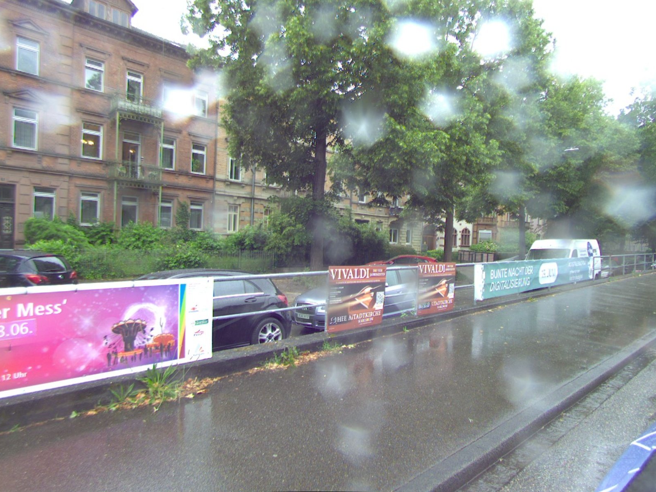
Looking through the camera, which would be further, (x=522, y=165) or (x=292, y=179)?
(x=522, y=165)

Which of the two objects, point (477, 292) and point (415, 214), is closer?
point (477, 292)

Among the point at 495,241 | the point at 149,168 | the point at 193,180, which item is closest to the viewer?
the point at 149,168

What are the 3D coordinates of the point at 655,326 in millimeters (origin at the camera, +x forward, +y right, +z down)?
(6985, 5500, 1300)

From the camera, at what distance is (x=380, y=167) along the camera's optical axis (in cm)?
1309

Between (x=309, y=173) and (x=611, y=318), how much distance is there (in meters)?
11.6

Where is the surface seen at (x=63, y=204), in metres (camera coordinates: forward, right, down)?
(21.21, -14.00, -2.10)

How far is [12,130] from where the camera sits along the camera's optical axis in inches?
776

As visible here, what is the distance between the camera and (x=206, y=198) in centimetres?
2690

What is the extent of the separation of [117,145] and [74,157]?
2325 mm

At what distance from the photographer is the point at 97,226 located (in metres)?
21.8

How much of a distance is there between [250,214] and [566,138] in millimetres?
22320

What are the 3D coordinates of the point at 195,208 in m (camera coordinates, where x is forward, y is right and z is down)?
(27.28, -8.94, -2.44)

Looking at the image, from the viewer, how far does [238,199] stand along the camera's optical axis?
93.8ft

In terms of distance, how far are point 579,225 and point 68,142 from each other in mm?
40832

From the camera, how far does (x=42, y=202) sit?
2131cm

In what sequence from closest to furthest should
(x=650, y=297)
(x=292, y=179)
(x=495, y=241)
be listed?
(x=650, y=297) < (x=292, y=179) < (x=495, y=241)

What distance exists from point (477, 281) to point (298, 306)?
371 cm

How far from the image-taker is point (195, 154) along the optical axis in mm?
28578

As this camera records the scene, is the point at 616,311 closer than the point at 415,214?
Yes

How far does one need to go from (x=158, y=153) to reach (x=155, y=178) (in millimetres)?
1862

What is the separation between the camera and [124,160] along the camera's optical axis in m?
21.9

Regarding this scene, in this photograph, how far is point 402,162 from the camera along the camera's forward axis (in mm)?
11873
